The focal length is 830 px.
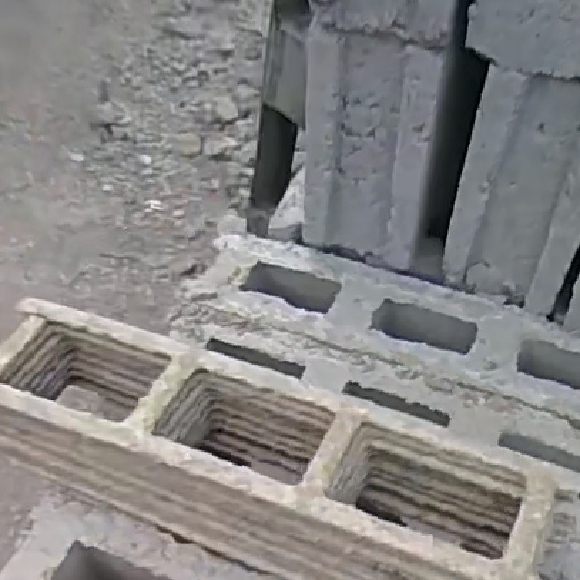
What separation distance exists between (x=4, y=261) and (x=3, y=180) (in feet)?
0.82

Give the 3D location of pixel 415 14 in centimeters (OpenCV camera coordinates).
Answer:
(7.8, -16.9, 53.8)

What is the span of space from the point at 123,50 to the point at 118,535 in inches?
98.38

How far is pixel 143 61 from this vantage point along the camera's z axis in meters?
2.81

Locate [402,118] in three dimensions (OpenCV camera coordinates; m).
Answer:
(0.080, -0.120, 0.609)

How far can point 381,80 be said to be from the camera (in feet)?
1.95

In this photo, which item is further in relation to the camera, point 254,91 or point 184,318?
point 254,91

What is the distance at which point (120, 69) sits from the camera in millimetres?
2722

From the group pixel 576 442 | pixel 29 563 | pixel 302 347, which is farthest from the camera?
pixel 302 347

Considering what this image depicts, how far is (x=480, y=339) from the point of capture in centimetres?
64.9

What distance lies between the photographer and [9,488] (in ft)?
4.94

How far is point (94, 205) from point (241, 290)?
1.59 metres

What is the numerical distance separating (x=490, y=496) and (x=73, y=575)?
0.868ft

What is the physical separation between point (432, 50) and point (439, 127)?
0.225ft

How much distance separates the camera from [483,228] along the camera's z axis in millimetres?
653

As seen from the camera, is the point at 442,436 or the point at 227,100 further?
the point at 227,100

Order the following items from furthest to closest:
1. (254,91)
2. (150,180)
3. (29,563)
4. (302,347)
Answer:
(254,91)
(150,180)
(302,347)
(29,563)

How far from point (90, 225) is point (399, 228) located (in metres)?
1.65

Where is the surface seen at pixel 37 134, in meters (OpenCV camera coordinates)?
(-0.732, -0.443, 2.477)

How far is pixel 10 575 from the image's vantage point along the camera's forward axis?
51.4cm

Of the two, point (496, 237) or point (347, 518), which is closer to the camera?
point (347, 518)

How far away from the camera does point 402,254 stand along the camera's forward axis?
2.230 feet

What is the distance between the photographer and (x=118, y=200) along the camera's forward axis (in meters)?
2.21
